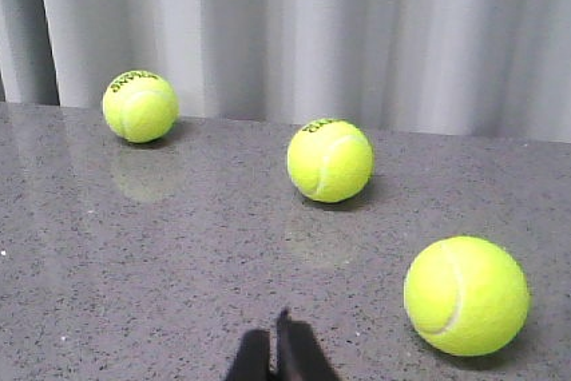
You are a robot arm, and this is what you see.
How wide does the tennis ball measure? Roughly 2.7 in
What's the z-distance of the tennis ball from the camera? Roughly 13.5 in
